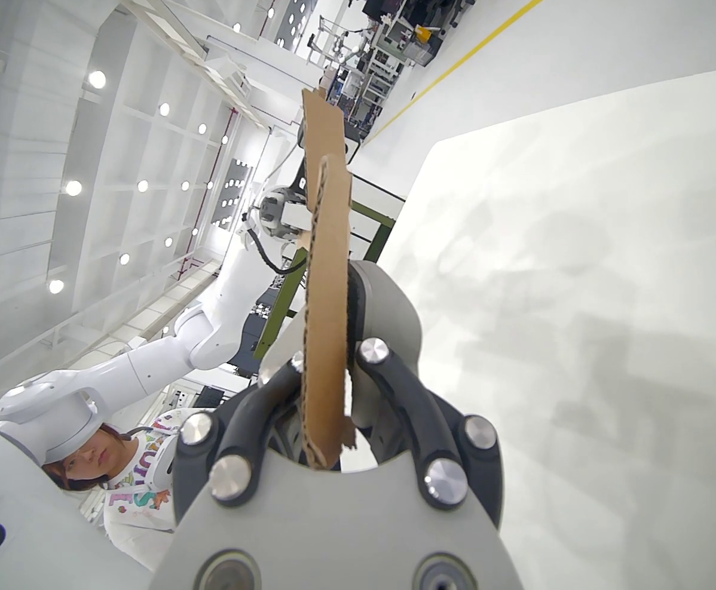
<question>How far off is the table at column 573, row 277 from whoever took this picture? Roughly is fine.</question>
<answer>approximately 22 cm</answer>
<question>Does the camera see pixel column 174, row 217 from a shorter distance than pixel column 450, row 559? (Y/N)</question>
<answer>N</answer>
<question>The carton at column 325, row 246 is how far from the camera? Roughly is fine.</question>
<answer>approximately 9 cm</answer>
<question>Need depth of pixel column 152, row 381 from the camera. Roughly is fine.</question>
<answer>approximately 49 cm</answer>
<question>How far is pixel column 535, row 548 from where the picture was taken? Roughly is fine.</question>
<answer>approximately 18 cm</answer>
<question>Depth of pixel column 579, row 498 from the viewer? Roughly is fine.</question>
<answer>approximately 17 cm</answer>
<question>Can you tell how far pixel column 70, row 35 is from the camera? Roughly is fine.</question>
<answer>approximately 236 cm</answer>
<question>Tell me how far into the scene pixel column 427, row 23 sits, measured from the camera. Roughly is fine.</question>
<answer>approximately 218 cm</answer>
